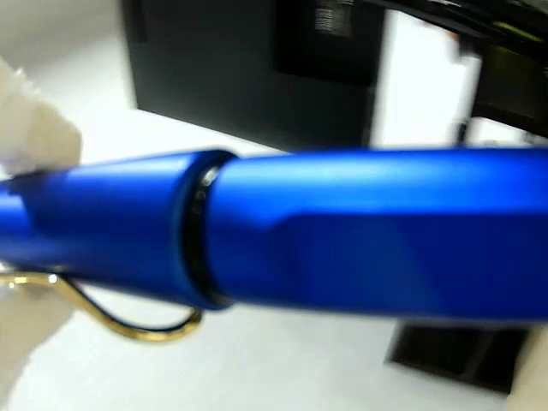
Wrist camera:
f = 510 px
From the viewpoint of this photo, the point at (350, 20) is 41.2 centimetres away.
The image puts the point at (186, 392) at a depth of 33.7 centimetres.
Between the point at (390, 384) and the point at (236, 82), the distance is 32.4 centimetres.
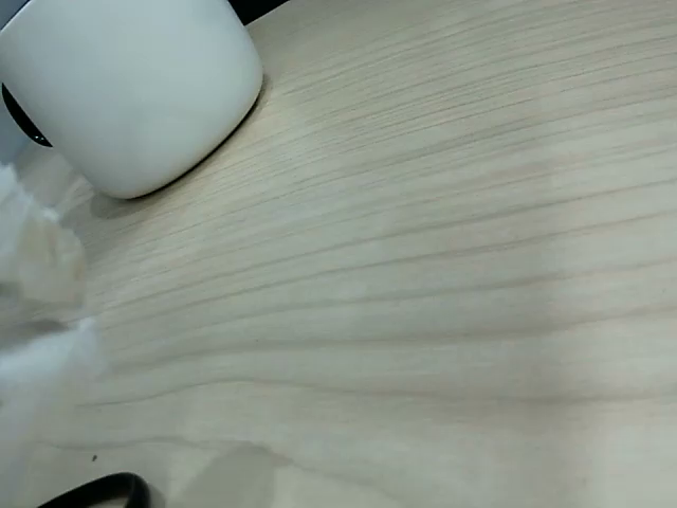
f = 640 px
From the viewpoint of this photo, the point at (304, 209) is 7.5 centimetres away.
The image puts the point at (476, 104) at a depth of 7.1 centimetres.
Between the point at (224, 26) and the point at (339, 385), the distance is 6.7 centimetres.
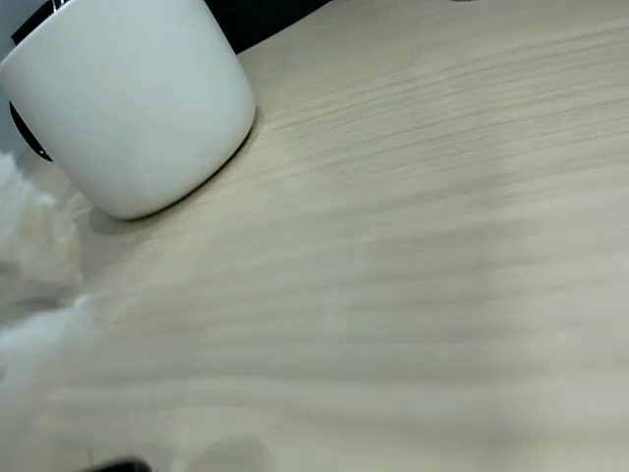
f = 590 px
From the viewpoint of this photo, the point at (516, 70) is 8.0 centimetres away.
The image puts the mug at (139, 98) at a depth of 8.4 centimetres.
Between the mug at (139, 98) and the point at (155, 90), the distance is 0.3 centimetres.
